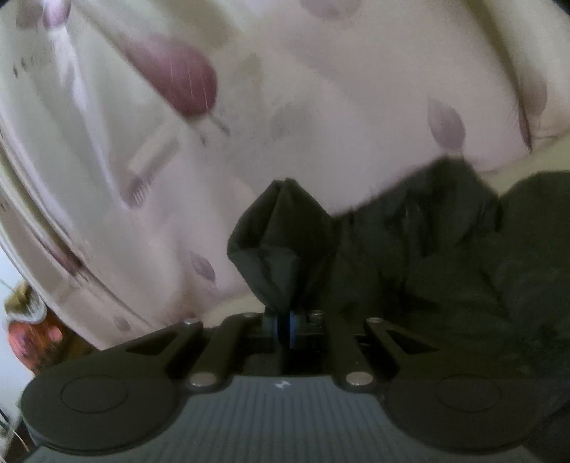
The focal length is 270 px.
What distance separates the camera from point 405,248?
0.283 meters

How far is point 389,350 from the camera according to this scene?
0.066 meters

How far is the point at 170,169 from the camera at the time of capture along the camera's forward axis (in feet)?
1.281

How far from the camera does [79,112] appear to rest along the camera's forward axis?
0.329 m

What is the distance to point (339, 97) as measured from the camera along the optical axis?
28.2 cm

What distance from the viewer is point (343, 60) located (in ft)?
0.838

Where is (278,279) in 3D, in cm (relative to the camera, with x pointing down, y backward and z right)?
(1.8, -11.0, -0.2)

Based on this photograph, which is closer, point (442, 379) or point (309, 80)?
point (442, 379)

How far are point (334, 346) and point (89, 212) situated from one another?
0.534 metres

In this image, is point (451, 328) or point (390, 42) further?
point (390, 42)

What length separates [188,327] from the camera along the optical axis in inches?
3.18

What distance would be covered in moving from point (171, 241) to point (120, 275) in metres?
0.149

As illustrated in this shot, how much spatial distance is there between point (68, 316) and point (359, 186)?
3.164 feet

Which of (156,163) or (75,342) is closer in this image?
(156,163)

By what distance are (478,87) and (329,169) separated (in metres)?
0.240

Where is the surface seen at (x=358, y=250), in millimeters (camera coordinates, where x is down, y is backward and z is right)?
(16, -308, 89)

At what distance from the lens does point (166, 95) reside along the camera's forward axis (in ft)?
0.804

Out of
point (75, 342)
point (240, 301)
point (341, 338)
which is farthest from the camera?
point (75, 342)

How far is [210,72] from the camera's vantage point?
24.3 centimetres

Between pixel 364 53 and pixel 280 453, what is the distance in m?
0.342

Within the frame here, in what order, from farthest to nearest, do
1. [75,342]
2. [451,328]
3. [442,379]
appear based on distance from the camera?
[75,342]
[451,328]
[442,379]

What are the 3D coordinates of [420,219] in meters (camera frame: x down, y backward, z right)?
(-0.021, -0.284, 0.161)

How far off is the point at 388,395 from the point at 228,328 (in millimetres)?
55
